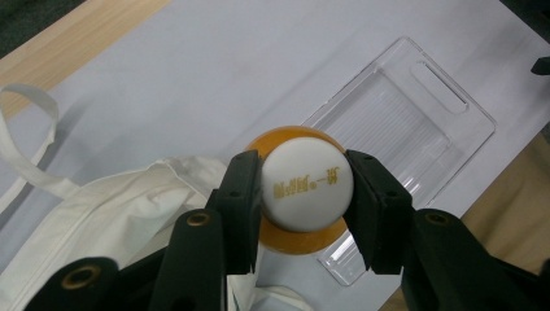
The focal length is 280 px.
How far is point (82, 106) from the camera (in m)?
0.367
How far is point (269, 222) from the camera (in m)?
0.097
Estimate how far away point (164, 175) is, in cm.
30.3
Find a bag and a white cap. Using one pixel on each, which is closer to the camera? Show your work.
Bag: at (112, 220), depth: about 27.1 cm
White cap: at (306, 171), depth: about 9.1 cm
Comparison: 9.1 < 27.1
Closer to the camera: white cap
